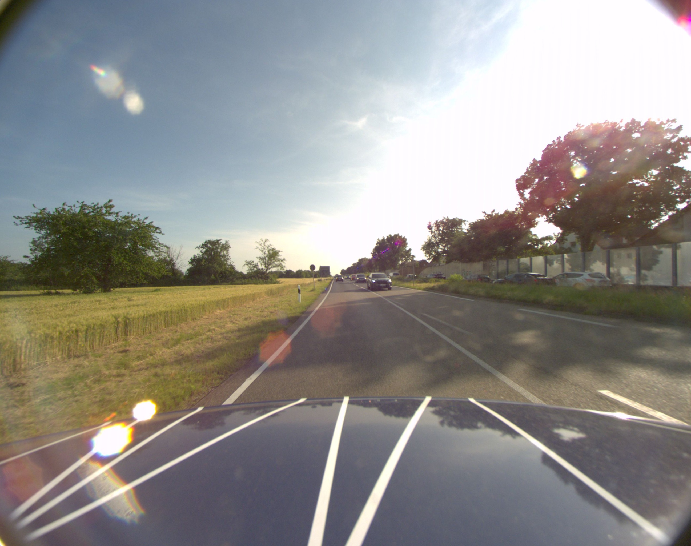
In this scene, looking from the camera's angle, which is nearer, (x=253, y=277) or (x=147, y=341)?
(x=147, y=341)

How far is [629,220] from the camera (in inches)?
892

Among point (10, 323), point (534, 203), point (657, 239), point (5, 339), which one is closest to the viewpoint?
point (5, 339)

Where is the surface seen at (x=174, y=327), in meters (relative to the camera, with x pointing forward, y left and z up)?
(8.83, 6.28, -1.88)

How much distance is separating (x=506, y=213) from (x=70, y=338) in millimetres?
48032

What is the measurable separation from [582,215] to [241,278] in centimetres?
4483

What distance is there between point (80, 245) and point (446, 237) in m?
62.4

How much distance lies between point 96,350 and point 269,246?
1558 inches

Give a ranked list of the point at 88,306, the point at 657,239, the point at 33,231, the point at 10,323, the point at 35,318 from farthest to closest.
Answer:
the point at 657,239 → the point at 33,231 → the point at 88,306 → the point at 35,318 → the point at 10,323

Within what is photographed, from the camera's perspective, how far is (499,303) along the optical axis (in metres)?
11.0

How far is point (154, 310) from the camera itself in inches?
367

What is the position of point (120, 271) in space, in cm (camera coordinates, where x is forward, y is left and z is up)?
(2297, 2139, 38)

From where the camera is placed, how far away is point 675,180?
20.7m

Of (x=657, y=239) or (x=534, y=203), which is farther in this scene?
(x=657, y=239)

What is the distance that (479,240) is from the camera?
41938 mm

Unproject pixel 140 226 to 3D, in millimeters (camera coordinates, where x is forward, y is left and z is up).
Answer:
(23640, 20117, 4785)

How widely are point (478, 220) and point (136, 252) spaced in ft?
163

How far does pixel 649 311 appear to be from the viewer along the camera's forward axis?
6.62 meters

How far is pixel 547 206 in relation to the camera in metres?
27.5

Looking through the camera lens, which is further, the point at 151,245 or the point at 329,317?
the point at 151,245

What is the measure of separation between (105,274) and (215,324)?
26431mm

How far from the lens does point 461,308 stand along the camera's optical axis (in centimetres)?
1041

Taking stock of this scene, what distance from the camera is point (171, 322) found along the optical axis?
869cm
